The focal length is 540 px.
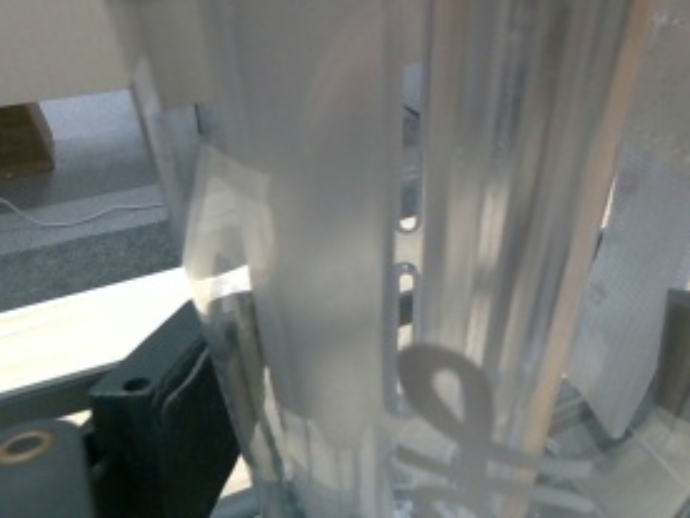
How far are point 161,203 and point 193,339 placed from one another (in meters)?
1.53

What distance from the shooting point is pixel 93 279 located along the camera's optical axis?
1.31 metres

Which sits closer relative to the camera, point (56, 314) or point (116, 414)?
point (116, 414)

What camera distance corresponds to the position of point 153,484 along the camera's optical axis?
0.231 ft

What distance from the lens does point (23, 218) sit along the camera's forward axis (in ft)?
4.90

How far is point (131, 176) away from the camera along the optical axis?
1648mm

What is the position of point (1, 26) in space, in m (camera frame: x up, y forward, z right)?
(0.477, 1.217, -0.698)

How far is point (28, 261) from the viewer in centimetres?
136.4

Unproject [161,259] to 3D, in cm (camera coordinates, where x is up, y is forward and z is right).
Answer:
(-0.1, 135.2, -43.0)

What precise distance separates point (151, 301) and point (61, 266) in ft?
3.88

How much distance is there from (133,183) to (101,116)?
0.48 meters

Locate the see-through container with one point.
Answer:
[448,223]

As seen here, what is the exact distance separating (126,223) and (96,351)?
50.37 inches

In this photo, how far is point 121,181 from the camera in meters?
1.62

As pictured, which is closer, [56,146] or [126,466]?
[126,466]

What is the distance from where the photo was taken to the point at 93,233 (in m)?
1.44

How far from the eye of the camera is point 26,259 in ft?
4.49
